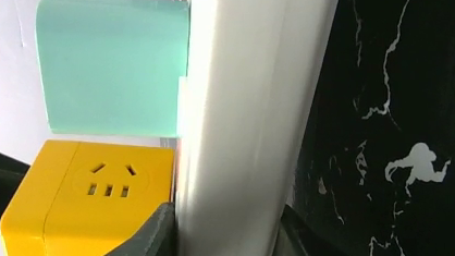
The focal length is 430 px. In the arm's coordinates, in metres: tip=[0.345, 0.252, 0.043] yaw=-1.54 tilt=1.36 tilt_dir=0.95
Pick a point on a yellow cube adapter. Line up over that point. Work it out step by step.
Yellow cube adapter: at (86, 195)
Going straight down, the gripper lands at: (320, 201)
Error right in the picture ≈ -0.029 m
Error up in the picture ≈ 0.002 m
Picture right, in the arm's axes = (cos(yaw), sin(yaw)) = (cos(-1.54), sin(-1.54)) = (0.031, -1.000)
Picture up, in the arm's axes = (-sin(yaw), cos(yaw)) = (1.000, 0.031)
Move = error right × picture right + error up × picture up = -0.029 × (0.031, -1.000) + 0.002 × (1.000, 0.031) = (0.001, 0.029) m
New position = tip + move = (0.345, 0.252) + (0.001, 0.029) = (0.346, 0.281) m
Length of the move = √(0.001² + 0.029²) = 0.029 m
Lined up to begin with (within 0.02 m)? 0.029 ≥ 0.02, so no
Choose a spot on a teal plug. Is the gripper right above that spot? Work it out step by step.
Teal plug: at (112, 50)
Going straight down, the gripper lands at: (320, 201)
Error right in the picture ≈ 0.007 m, ignoring height (the point only appears left of the landing spot because of the viewpoint)
Error up in the picture ≈ 0.055 m
Picture right, in the arm's axes = (cos(yaw), sin(yaw)) = (cos(-1.54), sin(-1.54)) = (0.031, -1.000)
Picture up, in the arm's axes = (-sin(yaw), cos(yaw)) = (1.000, 0.031)
Move = error right × picture right + error up × picture up = 0.007 × (0.031, -1.000) + 0.055 × (1.000, 0.031) = (0.055, -0.005) m
New position = tip + move = (0.345, 0.252) + (0.055, -0.005) = (0.400, 0.247) m
Length of the move = √(0.055² + (-0.005)²) = 0.055 m
Lined up (within 0.02 m)? 0.055 ≥ 0.02, so no
